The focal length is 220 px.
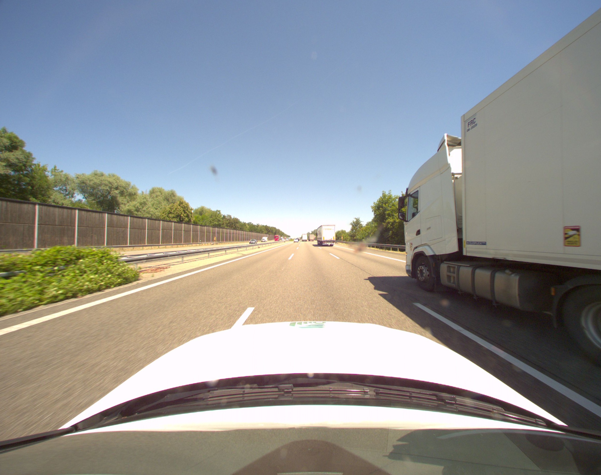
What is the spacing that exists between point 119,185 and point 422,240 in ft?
262

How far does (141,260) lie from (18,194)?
39.3 meters

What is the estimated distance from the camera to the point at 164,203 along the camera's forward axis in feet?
203

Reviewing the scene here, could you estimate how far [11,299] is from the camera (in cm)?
490

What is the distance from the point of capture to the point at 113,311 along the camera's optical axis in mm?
4812

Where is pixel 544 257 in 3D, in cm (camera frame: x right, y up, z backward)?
(328, -29, -308)

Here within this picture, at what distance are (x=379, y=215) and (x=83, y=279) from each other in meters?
36.1

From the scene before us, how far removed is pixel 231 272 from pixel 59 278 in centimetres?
543

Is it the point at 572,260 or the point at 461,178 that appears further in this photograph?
the point at 461,178

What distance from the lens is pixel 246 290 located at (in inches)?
266

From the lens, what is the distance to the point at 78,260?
727 centimetres

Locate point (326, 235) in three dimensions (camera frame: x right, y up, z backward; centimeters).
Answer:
(394, 8, -4145)

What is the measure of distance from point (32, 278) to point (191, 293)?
382cm

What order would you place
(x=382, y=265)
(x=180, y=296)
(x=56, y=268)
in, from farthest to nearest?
(x=382, y=265)
(x=56, y=268)
(x=180, y=296)

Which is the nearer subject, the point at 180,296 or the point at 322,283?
the point at 180,296

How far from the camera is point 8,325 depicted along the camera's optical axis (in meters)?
4.08

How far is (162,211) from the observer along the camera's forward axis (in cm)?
5371

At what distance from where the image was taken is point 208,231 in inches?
2572

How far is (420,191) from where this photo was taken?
253 inches

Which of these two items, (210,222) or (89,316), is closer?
(89,316)

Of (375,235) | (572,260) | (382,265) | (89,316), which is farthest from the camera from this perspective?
(375,235)

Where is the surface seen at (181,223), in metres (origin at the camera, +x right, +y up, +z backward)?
(-27.90, 2.87, -50.81)

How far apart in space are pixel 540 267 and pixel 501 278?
0.80 m
